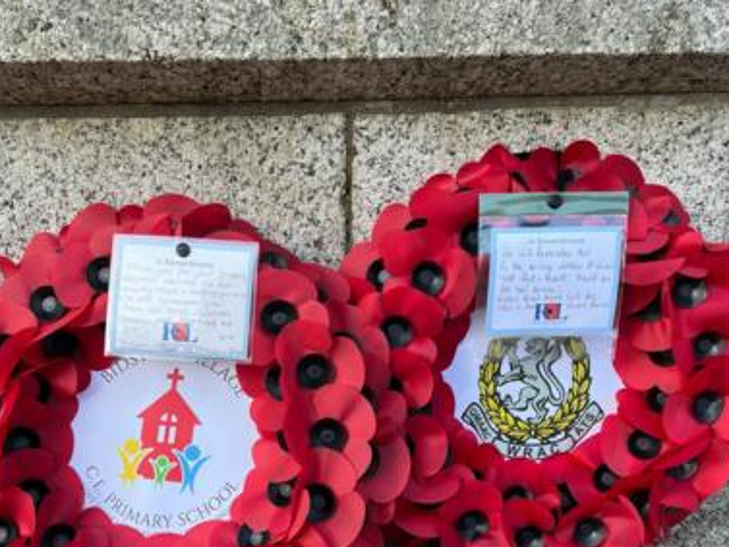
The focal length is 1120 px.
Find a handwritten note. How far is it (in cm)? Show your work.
Location: (180, 298)
Opposite edges: (109, 300), (252, 294)
Size in pixels = √((252 - 109)² + (300 - 294)²) = 143 px
Actual size ≈ 13.5 cm
Depth = focal length × actual size / size in pixels = 1120 × 13.5 / 143 = 105.7 cm
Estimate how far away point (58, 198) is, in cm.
120.8
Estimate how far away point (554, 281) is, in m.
1.12
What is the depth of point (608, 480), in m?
1.17
